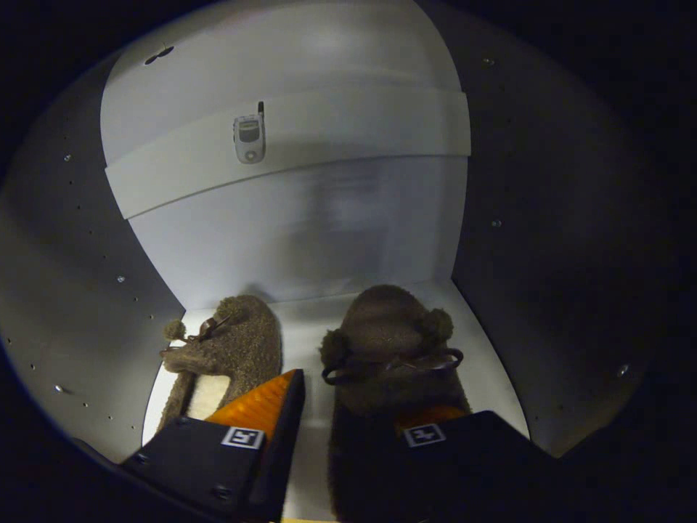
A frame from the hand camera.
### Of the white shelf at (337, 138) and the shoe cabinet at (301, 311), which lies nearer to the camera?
Between the white shelf at (337, 138) and the shoe cabinet at (301, 311), the one closer to the camera is the white shelf.

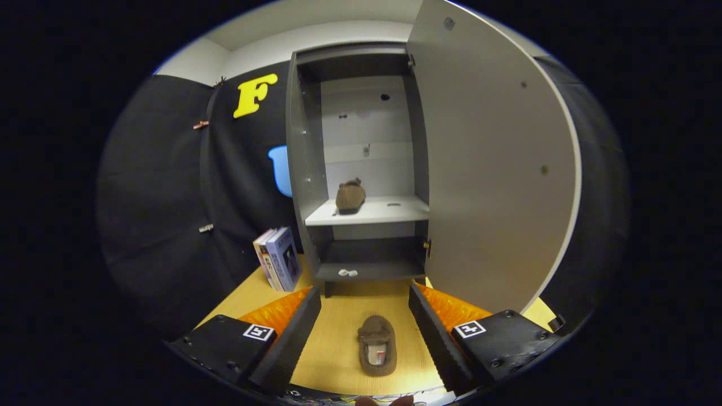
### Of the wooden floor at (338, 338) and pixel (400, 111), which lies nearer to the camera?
Between the wooden floor at (338, 338) and pixel (400, 111), the one closer to the camera is the wooden floor at (338, 338).

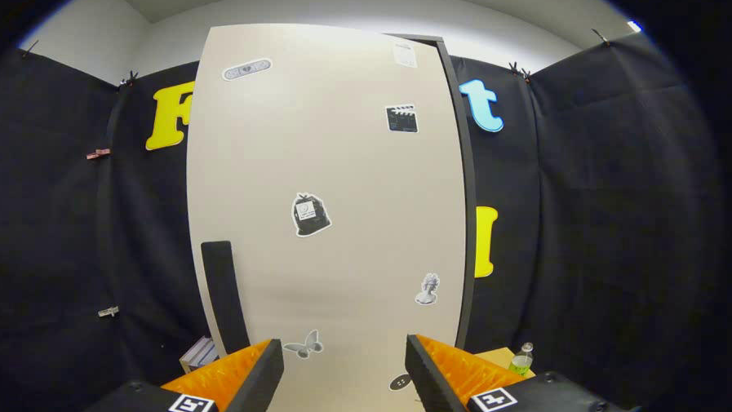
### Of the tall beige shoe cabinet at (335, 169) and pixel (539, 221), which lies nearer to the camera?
Between the tall beige shoe cabinet at (335, 169) and pixel (539, 221), the one closer to the camera is the tall beige shoe cabinet at (335, 169).

